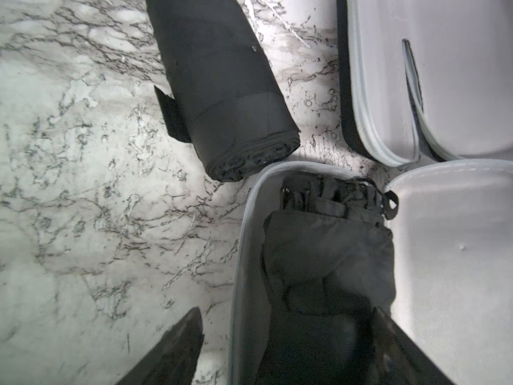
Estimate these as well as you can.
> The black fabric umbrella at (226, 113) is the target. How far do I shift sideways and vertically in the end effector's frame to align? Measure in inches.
Left 1.2 in / up 2.9 in
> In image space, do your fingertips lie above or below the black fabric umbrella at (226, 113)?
Below
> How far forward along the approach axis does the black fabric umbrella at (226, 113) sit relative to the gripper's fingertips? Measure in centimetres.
6.1 cm
